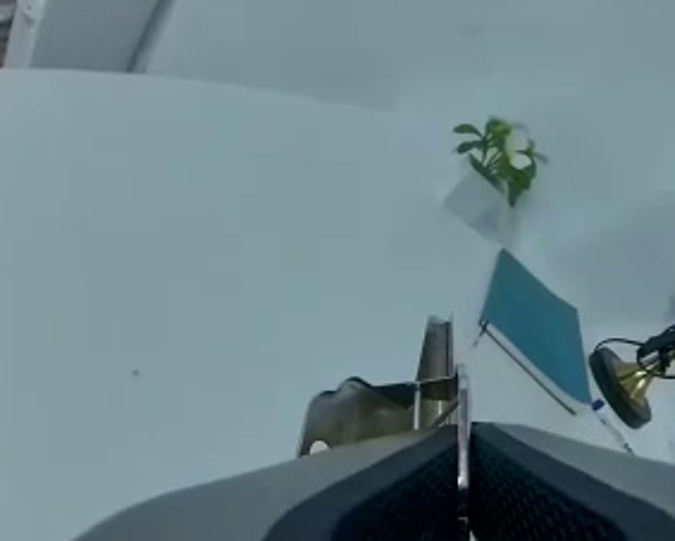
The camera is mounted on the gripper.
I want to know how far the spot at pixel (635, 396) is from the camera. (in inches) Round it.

14in

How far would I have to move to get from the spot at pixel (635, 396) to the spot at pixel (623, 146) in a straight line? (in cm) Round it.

37cm

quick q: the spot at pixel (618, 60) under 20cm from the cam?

No

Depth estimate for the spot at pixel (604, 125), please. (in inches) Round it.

15in

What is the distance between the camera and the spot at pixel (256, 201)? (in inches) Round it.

12in

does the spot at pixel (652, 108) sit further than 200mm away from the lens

Yes

